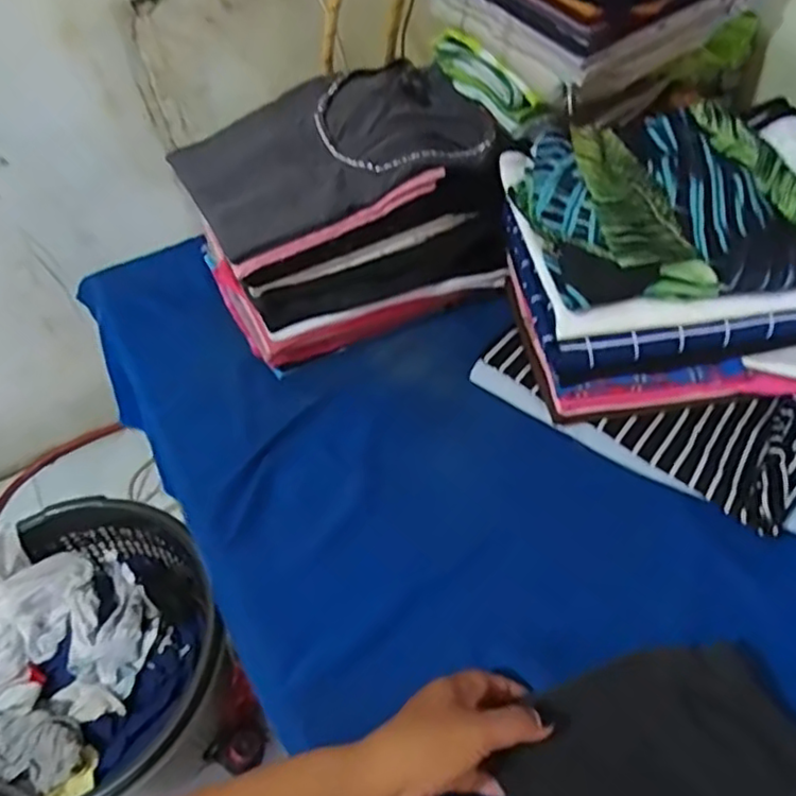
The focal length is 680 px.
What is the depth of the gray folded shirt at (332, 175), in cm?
67.9
